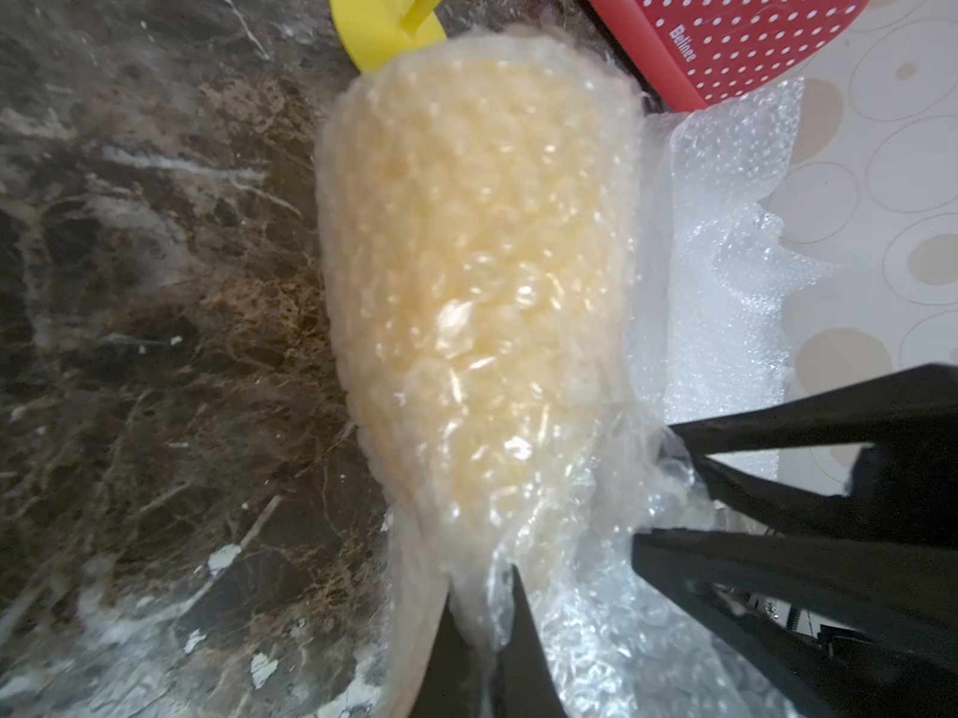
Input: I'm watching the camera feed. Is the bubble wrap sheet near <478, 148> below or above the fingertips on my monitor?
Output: In the image, the bubble wrap sheet near <478, 148> is above the fingertips.
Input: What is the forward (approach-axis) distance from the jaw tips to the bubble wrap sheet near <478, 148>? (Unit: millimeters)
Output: Still 17 mm.
